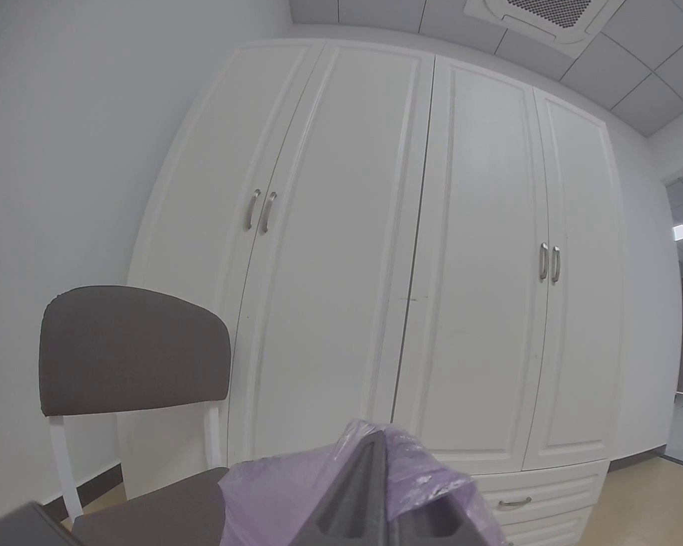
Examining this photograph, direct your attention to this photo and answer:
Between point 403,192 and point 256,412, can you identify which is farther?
point 403,192

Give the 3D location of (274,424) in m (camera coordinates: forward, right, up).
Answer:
(0.555, -0.171, -0.355)

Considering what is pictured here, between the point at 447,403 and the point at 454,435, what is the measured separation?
90 mm

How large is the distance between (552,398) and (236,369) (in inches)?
33.15

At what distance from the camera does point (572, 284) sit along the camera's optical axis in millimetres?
569

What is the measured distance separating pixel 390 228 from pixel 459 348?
1.121 feet

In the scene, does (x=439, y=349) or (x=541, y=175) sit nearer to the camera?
(x=439, y=349)

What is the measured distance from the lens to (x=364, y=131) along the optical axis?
2.288 feet

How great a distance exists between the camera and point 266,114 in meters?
0.735

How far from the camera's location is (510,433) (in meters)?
0.502

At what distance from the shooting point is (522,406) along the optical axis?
51.5cm

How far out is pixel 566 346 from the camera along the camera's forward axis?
535 mm

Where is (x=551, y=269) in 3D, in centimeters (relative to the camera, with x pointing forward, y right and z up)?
(58.1, 58.3, 2.7)

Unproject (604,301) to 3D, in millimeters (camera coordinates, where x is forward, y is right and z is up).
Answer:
(548, 806, -66)

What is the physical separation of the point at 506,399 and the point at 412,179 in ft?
2.063

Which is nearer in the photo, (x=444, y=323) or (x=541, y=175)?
(x=444, y=323)

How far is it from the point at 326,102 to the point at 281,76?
8.56 inches

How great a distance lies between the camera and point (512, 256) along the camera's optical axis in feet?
1.962

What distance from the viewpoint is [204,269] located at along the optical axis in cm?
64.4

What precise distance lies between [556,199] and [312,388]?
889 millimetres

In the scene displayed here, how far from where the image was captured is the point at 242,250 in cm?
64.6
